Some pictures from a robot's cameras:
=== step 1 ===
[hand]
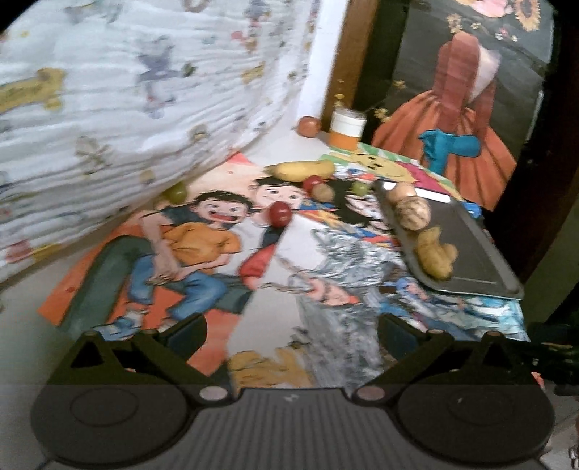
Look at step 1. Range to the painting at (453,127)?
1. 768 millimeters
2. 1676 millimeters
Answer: 1
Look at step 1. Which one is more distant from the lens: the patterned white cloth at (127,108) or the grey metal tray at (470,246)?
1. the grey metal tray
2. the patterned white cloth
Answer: 1
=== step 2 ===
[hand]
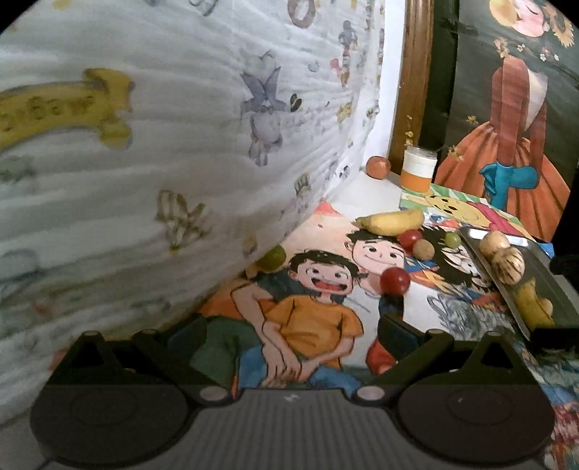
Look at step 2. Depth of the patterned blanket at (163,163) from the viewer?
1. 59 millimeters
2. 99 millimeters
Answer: 2
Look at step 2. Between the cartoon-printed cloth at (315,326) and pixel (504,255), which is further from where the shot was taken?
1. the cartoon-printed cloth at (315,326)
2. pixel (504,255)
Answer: 2
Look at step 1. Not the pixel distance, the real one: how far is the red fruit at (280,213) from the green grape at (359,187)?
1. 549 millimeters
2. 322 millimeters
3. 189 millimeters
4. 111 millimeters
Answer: 3
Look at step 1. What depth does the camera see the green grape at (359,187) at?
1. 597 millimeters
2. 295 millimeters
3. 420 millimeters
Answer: 3
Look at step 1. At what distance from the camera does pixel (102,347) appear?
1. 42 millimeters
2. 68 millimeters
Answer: 2
